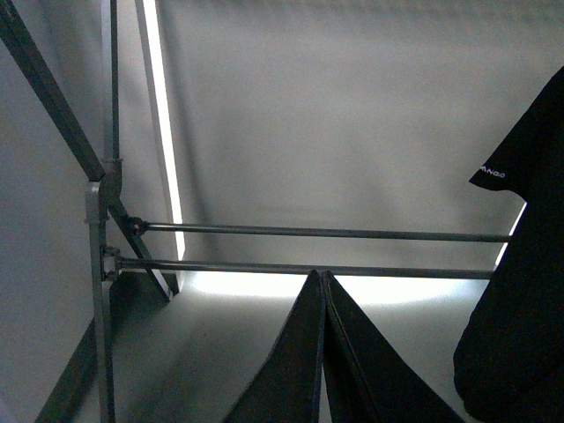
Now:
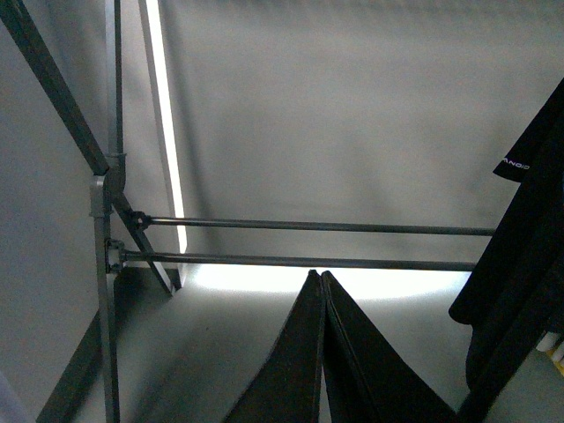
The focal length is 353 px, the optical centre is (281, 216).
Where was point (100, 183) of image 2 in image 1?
[96, 189]
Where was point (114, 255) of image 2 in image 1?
[109, 262]
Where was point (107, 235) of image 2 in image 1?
[103, 242]
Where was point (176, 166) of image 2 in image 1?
[174, 171]
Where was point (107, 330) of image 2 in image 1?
[102, 338]
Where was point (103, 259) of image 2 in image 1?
[98, 266]
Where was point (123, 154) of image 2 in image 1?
[120, 159]
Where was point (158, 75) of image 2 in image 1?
[155, 78]
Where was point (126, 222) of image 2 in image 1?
[122, 228]
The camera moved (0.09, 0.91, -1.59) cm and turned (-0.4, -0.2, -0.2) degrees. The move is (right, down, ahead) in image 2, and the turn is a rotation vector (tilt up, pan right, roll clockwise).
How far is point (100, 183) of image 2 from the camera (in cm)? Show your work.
Match in image 1: (96, 189)
Lens distortion: small
Corrected for the turn = (96, 189) rotated by (0.4, 0.2, 0.2) degrees = (98, 186)
Shift in y = 186 - 183 = 3 px, too small to triangulate
Estimated depth ≈ 83.5 cm
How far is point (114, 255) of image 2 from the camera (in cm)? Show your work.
Match in image 1: (109, 262)
Lens distortion: small
Corrected for the turn = (109, 262) rotated by (0.4, 0.2, 0.2) degrees = (111, 259)
Shift in y = 259 - 255 = 4 px, too small to triangulate
Estimated depth ≈ 91.0 cm
